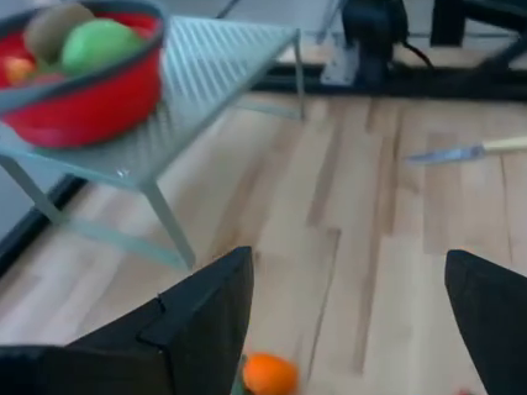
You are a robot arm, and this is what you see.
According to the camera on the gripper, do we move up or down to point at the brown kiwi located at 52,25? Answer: Up.
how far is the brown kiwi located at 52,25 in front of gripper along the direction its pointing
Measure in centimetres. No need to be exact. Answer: Around 31 cm.
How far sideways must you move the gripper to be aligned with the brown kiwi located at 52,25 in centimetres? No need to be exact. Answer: Left by 26 cm.
